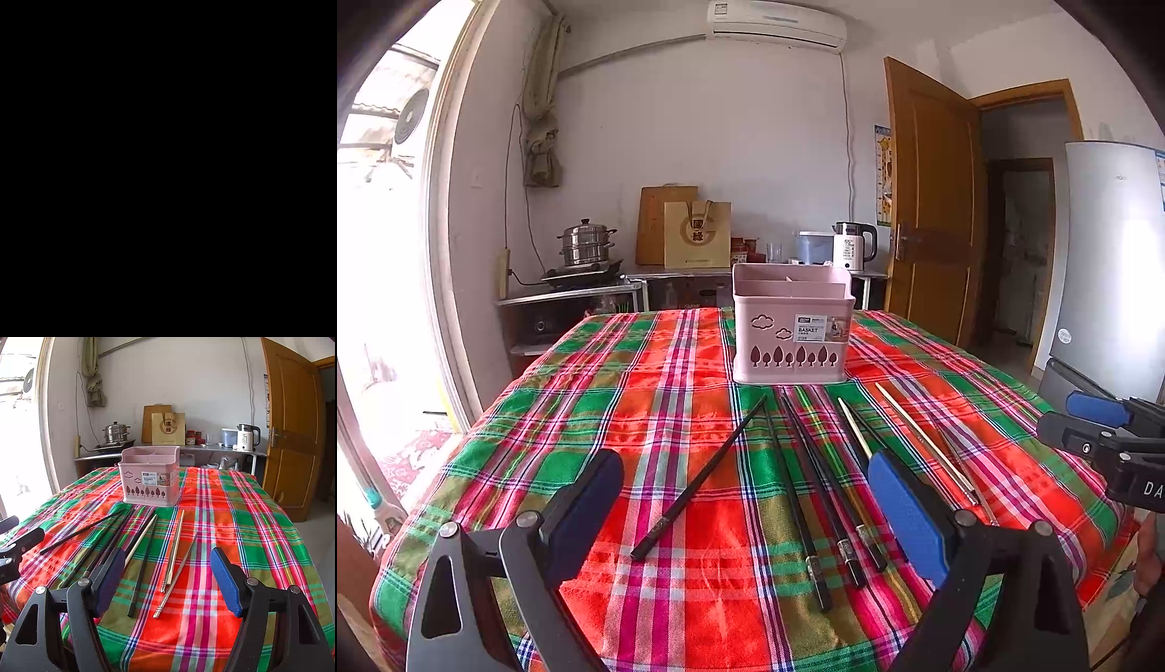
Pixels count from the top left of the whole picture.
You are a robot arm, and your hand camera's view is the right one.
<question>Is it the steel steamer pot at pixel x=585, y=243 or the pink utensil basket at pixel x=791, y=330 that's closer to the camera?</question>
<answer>pink utensil basket</answer>
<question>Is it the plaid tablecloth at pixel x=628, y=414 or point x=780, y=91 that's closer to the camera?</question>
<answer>plaid tablecloth at pixel x=628, y=414</answer>
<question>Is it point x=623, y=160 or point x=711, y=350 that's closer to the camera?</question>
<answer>point x=711, y=350</answer>
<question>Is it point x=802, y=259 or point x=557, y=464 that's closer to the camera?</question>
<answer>point x=557, y=464</answer>
